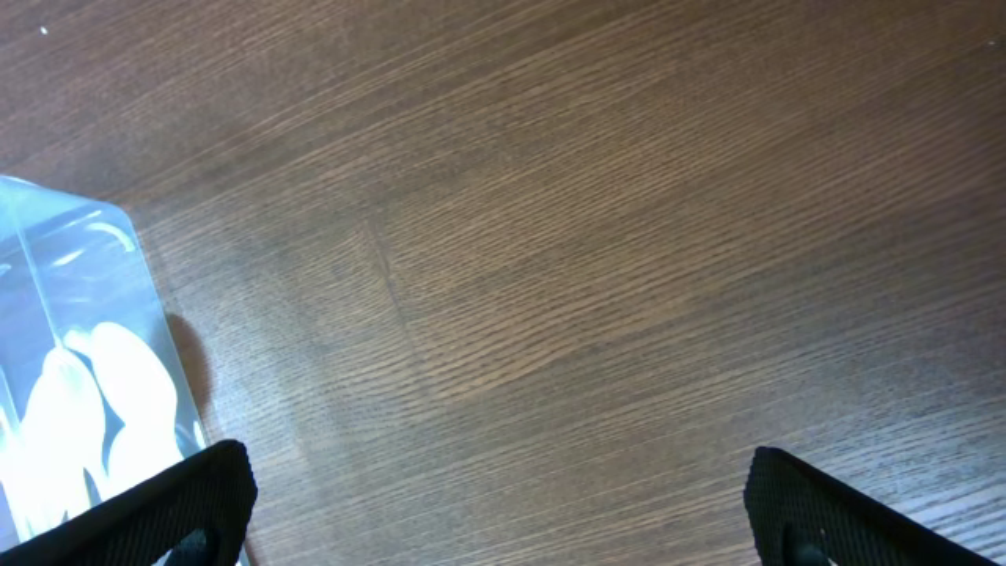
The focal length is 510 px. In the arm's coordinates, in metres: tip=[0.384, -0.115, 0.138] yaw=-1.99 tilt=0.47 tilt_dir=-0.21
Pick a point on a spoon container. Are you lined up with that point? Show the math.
Spoon container: pixel (65, 378)
Where the gripper would land: (532, 363)
Gap right in the image: about -0.250 m
Gap up in the image: about -0.015 m
Image right, in the arm's axes = (cos(yaw), sin(yaw)) = (cos(-1.99), sin(-1.99)) = (-0.407, -0.913)
Image up, in the arm's axes = (-sin(yaw), cos(yaw)) = (0.913, -0.407)
Move = gap right * image right + gap up * image up = -0.250 * (-0.407, -0.913) + (-0.015) * (0.913, -0.407) = (0.088, 0.234) m
New position = tip + move = (0.384, -0.115) + (0.088, 0.234) = (0.472, 0.119) m
Distance to move = sqrt(0.088^2 + 0.234^2) = 0.250 m
Lined up (within 0.02 m)? 0.250 >= 0.02, so no
